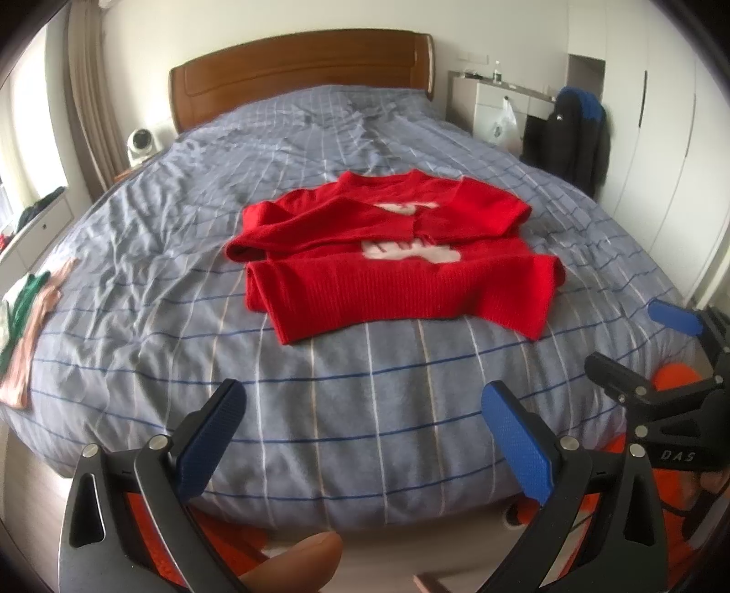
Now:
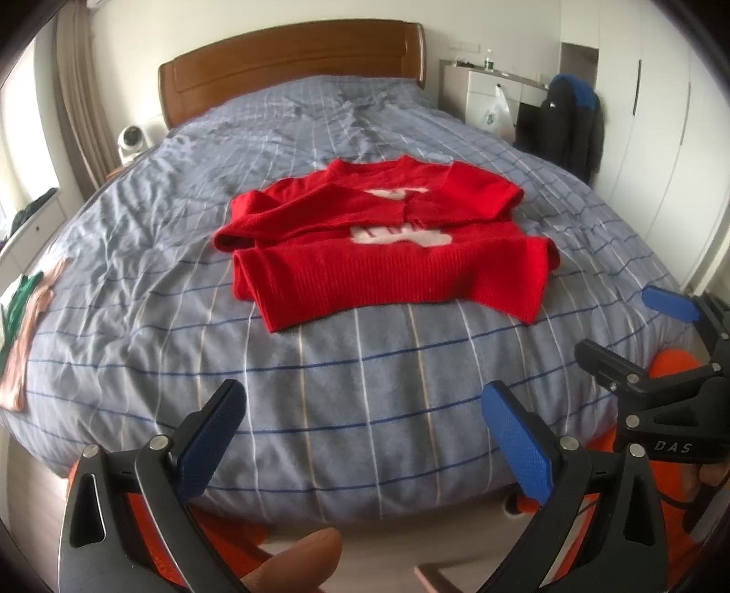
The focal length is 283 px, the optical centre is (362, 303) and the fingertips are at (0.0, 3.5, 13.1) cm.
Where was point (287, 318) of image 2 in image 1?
[299, 331]
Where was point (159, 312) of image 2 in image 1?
[170, 319]
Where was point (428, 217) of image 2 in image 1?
[438, 233]
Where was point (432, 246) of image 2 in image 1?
[441, 262]
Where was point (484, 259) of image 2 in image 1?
[492, 277]
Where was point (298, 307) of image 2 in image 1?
[310, 320]
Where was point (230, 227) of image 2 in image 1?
[242, 237]
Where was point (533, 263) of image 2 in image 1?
[539, 280]
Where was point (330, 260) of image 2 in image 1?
[342, 274]
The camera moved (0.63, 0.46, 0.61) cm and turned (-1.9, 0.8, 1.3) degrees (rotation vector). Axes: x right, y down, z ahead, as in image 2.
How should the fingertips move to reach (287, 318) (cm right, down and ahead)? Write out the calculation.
Match in image 1: (299, 331)
Lens distortion: small
Corrected for the turn = (299, 331) rotated by (1.9, -0.8, -1.3) degrees = (296, 323)
Disparity in x = 296 - 287 = 9 px, too small to triangulate
Estimated depth: about 23.9 cm
Right of the camera: about -6.5 cm
Down from the camera: about 1.3 cm
From the fingertips = (right, down, depth) - fingertips = (-6.5, 1.3, 23.9) - (0.0, 3.5, 13.1) = (-6.5, -2.2, 10.8) cm
Between the fingers? no
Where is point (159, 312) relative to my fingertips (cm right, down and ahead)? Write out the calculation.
Match in image 1: (170, 319)
Lens distortion: too large to triangulate
Estimated depth: about 25.6 cm
Right of the camera: about -22.7 cm
Down from the camera: about 1.0 cm
From the fingertips = (right, down, depth) - fingertips = (-22.7, 1.0, 25.6) - (0.0, 3.5, 13.1) = (-22.7, -2.5, 12.5) cm
Between the fingers? no
